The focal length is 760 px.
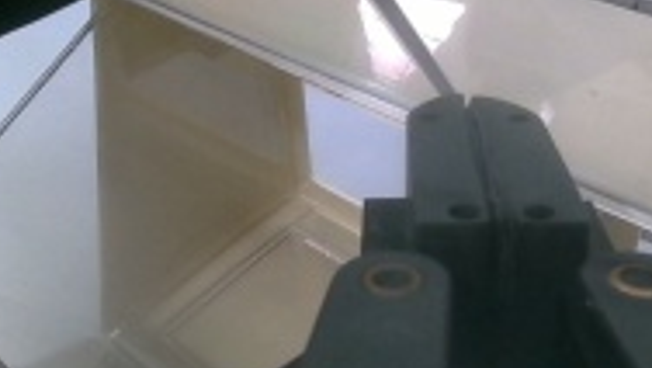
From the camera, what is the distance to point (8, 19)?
4.396 ft

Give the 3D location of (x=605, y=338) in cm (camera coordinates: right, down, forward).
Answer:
(2.5, 1.4, 6.6)

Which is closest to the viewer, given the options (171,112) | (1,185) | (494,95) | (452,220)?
(452,220)

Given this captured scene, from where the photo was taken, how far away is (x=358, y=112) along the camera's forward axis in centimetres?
59.0

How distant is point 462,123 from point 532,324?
0.042 m

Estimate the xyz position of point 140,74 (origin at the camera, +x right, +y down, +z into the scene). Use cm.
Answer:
(-5.6, -3.4, 23.5)

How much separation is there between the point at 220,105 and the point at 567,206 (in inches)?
7.54

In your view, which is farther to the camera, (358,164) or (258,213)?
(358,164)

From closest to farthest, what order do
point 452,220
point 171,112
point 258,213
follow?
1. point 452,220
2. point 171,112
3. point 258,213

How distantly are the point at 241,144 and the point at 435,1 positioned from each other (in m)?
0.189

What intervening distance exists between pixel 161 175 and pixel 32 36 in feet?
1.692

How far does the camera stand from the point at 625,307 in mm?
68

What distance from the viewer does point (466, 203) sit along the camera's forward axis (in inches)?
3.47

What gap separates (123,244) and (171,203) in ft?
0.069

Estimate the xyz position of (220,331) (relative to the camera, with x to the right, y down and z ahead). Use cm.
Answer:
(-3.7, 5.2, 27.9)

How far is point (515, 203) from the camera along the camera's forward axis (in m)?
0.087

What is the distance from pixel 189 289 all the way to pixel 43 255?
0.065 m

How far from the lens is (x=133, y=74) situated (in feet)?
0.763

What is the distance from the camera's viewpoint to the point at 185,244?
282 mm

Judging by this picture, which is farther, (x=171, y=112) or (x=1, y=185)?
(x=171, y=112)

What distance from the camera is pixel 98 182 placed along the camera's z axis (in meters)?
0.242

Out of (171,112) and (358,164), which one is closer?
(171,112)

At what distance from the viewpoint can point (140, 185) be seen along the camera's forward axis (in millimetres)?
254
